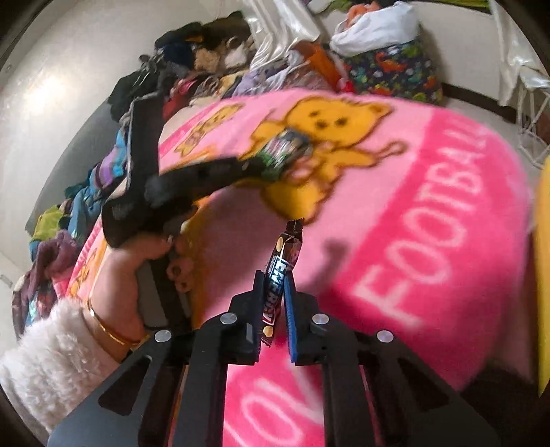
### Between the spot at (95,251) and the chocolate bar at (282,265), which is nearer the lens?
the chocolate bar at (282,265)

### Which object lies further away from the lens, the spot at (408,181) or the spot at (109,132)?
The spot at (109,132) is deeper.

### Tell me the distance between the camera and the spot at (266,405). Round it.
About 10 cm from the camera.

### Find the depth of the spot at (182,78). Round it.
I'd say 116 cm.

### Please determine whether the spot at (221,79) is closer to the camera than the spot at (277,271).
No.

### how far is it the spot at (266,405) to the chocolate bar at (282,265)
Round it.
Roughly 10 cm in a straight line.

